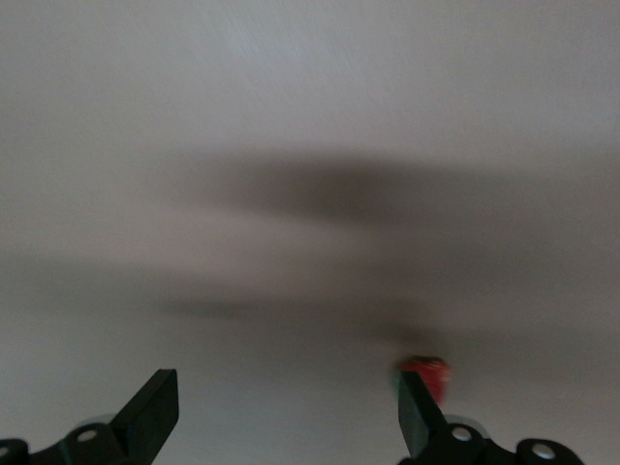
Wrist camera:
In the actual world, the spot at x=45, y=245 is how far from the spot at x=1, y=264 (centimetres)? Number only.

3.2

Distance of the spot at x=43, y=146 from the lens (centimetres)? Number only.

20.4

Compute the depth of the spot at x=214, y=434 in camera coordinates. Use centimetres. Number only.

26.7

